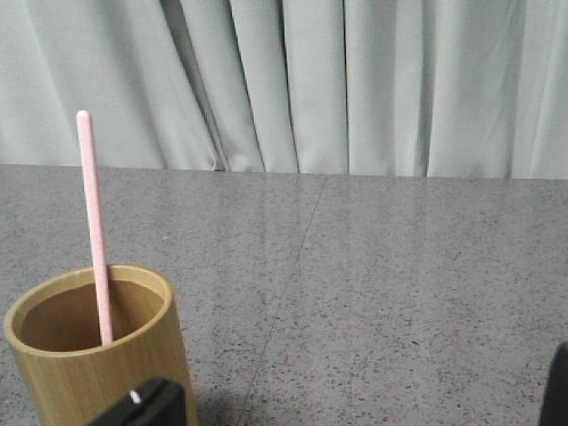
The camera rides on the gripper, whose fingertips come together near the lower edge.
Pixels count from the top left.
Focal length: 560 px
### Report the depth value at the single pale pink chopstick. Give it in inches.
12.6 inches.

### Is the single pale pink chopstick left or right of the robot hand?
Left.

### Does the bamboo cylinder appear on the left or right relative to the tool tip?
Left.

